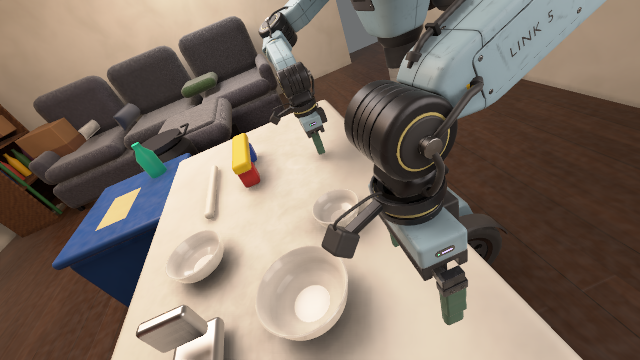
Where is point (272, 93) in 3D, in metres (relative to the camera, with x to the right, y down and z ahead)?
(-0.513, -0.934, 2.956)

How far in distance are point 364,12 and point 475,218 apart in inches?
30.30

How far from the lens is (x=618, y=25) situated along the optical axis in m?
1.522

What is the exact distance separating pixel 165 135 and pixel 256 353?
1.912 meters

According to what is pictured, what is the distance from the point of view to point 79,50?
319.6 cm

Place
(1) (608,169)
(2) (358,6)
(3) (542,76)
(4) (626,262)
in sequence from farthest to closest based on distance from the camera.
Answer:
(3) (542,76) > (1) (608,169) > (4) (626,262) > (2) (358,6)

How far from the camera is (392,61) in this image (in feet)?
2.661

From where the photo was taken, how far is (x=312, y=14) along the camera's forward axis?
2.826ft

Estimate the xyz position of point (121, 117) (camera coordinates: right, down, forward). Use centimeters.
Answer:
(-209.1, -65.8, 288.4)

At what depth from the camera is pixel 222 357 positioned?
1.349 ft

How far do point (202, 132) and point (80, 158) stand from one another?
1.724 metres

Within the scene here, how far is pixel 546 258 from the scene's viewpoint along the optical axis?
1.125 meters

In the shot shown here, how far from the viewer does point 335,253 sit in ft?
0.784

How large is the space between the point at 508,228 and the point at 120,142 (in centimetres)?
351.9

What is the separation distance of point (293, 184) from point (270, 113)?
2.422m

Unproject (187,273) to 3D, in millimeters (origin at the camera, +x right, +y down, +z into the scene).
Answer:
(-286, 201, 590)

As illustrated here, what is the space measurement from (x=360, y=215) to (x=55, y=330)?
2.434m

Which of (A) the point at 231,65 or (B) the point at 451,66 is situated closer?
(B) the point at 451,66

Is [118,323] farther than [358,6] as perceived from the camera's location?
Yes

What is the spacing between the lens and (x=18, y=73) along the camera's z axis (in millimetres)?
3162

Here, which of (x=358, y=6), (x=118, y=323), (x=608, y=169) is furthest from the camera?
(x=118, y=323)

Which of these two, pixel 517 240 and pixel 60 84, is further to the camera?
pixel 60 84

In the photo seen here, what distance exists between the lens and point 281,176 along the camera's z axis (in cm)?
79.4
